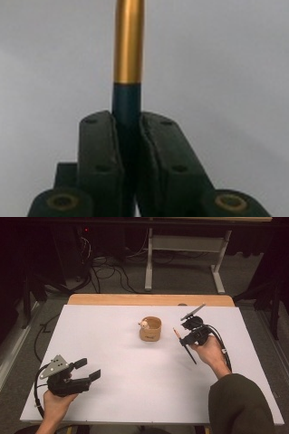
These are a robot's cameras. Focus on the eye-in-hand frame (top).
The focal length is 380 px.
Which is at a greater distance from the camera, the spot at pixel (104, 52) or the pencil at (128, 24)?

spot at pixel (104, 52)

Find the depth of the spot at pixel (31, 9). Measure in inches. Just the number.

6.7

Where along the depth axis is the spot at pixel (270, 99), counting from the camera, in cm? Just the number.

17.0

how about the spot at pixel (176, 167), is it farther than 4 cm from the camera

yep

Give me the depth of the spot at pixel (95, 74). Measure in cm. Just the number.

16.7

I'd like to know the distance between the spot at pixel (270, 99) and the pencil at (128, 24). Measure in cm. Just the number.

10.4

